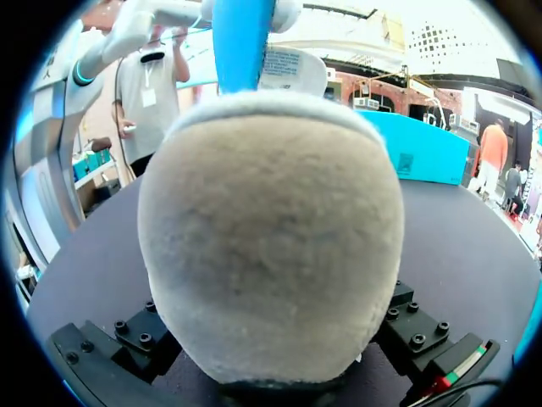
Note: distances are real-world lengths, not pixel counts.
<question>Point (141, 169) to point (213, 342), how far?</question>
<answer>1.088 m</answer>
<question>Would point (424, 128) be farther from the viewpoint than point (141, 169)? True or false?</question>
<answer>false</answer>
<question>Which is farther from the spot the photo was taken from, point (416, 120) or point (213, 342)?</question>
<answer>point (416, 120)</answer>
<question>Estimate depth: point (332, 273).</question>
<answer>0.039 m</answer>
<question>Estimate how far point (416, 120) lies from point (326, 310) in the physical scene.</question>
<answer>0.403 m</answer>
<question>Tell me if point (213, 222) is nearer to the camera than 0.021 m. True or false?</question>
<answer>false</answer>
